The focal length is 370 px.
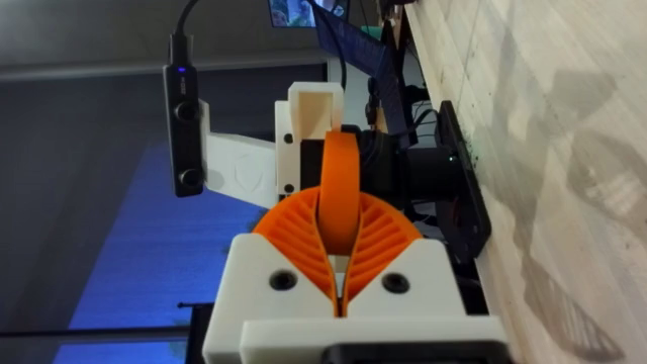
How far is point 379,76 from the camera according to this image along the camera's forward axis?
0.95 metres

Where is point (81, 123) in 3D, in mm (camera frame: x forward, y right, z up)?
(3086, -2061, 443)

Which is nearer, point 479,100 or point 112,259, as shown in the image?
point 479,100

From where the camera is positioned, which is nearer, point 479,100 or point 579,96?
point 579,96

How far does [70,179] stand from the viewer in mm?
2850

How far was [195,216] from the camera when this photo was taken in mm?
2646

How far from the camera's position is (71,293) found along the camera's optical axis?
246.4 cm

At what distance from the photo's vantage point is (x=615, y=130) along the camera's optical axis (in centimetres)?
19.9

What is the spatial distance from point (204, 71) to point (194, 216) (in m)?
1.52

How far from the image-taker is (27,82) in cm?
335.1

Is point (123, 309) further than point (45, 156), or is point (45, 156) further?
point (45, 156)

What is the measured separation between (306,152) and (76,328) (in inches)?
110.64

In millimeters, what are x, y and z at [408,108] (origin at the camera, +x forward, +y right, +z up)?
(860, 188, 159)

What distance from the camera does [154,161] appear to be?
9.437 ft

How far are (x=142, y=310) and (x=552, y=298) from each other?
8.645ft

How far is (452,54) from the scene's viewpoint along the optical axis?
1.546 ft

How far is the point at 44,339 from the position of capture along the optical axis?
7.721 feet

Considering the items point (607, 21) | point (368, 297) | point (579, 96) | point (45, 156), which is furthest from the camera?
point (45, 156)

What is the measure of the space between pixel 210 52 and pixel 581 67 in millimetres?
3539

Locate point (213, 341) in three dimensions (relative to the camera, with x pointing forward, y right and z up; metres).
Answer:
(0.093, -0.029, -0.041)

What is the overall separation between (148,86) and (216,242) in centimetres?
162.0

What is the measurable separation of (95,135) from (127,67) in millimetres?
710

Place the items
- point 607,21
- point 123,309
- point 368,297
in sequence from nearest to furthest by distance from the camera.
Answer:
point 368,297 → point 607,21 → point 123,309
